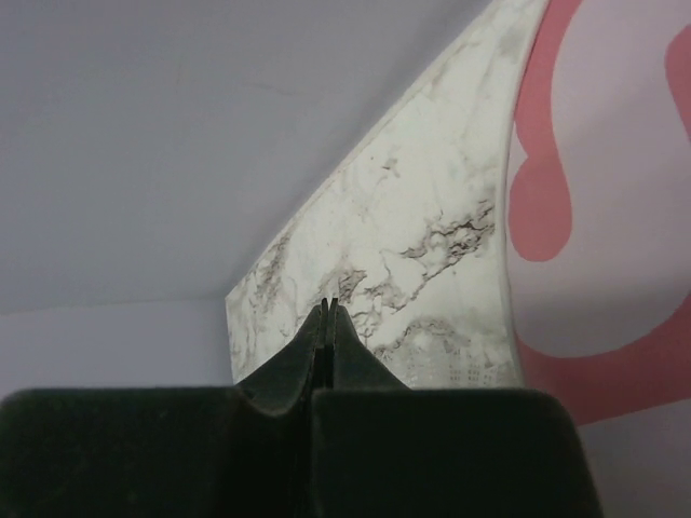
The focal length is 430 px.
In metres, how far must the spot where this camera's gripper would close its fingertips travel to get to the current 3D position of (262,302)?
0.33

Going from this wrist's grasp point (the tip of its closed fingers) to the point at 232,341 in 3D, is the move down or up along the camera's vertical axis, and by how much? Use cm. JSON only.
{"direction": "down", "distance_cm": 9.7}

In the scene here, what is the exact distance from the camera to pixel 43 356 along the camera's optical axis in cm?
56.5

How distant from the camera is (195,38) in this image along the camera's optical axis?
17.4 cm

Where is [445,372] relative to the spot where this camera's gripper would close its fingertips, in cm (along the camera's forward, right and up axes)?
(4.7, 5.1, -3.2)

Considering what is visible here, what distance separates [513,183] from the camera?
0.407 ft

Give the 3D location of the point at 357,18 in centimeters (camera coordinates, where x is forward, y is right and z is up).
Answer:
(17.7, 0.4, 10.2)

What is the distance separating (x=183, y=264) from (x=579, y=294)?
45.3 cm

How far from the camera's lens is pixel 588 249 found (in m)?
0.10

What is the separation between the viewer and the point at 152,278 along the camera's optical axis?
52.5cm

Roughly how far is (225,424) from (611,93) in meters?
0.11

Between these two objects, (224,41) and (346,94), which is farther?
(346,94)

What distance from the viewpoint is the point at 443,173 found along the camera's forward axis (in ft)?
0.64

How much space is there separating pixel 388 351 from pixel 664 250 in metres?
0.17

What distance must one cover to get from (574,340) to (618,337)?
1.1 cm

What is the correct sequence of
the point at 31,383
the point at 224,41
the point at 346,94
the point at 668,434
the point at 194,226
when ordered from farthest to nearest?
the point at 31,383
the point at 194,226
the point at 346,94
the point at 224,41
the point at 668,434

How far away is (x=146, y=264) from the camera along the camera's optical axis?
463 mm

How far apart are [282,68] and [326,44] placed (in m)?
0.03

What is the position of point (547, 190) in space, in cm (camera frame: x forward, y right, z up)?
(11.4, 5.4, 1.9)

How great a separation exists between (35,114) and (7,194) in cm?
10.0

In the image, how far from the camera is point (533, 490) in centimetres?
2.9

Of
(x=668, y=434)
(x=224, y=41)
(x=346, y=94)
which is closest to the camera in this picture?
(x=668, y=434)

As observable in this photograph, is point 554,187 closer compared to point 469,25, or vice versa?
point 554,187

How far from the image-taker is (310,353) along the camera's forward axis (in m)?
0.10

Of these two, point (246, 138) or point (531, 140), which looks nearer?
point (531, 140)

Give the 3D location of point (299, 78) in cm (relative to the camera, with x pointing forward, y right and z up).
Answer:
(20.8, -2.4, 9.0)

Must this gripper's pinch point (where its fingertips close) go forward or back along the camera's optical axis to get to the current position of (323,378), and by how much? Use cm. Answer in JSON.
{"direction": "back", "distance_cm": 6.1}
